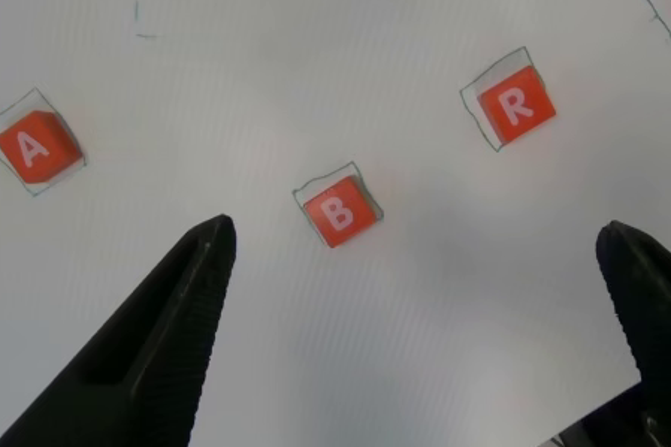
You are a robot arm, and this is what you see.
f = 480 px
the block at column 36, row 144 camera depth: 263 millimeters
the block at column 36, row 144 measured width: 35 millimeters
